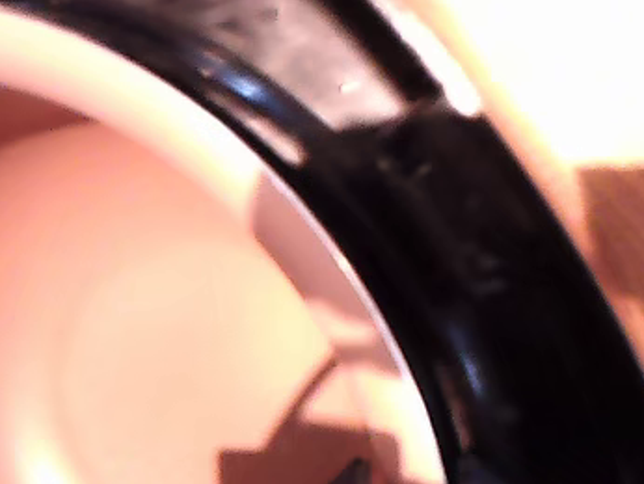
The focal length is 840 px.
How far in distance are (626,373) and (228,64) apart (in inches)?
3.05

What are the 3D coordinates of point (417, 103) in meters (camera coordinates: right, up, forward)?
(0.014, 0.021, 0.127)

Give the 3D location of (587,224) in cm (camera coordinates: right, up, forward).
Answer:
(9.2, 0.6, 28.7)

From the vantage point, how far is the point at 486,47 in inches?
11.37

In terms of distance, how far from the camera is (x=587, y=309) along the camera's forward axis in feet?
0.412

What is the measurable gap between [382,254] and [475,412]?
29 mm

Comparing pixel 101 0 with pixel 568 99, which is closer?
pixel 101 0

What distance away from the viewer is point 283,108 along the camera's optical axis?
5.20 inches

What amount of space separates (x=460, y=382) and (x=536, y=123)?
176 millimetres

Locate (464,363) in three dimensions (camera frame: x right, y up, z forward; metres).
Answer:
(0.022, -0.019, 0.131)

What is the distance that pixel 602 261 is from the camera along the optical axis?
11.32 inches

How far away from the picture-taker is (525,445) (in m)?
0.130

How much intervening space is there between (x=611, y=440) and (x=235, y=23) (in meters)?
0.087

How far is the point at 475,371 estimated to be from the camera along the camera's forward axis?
0.428 feet

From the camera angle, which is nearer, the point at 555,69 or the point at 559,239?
the point at 559,239

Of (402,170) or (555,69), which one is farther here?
(555,69)

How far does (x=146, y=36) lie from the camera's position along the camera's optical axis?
0.443 feet

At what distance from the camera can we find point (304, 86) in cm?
13.1

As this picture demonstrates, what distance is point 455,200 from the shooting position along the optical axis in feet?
0.419
